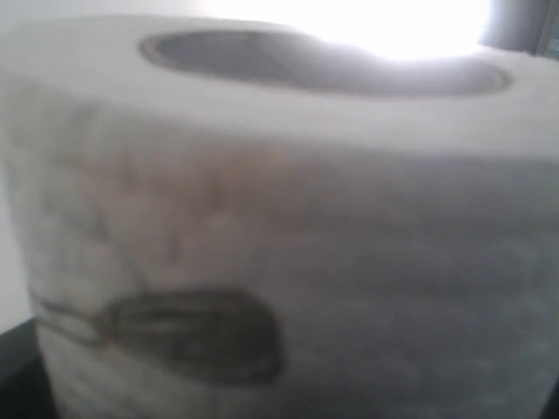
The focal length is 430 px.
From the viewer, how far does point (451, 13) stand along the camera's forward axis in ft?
5.525

